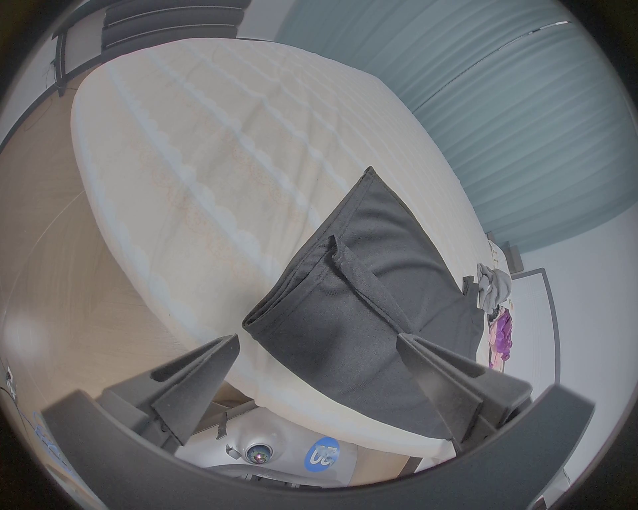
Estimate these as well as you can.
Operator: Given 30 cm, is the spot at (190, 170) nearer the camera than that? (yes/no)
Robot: yes
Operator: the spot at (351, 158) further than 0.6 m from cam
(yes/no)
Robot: no
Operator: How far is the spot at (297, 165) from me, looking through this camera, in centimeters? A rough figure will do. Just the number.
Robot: 19
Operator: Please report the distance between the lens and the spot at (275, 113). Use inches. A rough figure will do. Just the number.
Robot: 8
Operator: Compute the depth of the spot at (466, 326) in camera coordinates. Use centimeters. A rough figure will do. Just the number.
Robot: 34
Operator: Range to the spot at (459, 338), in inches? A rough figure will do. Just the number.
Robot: 12
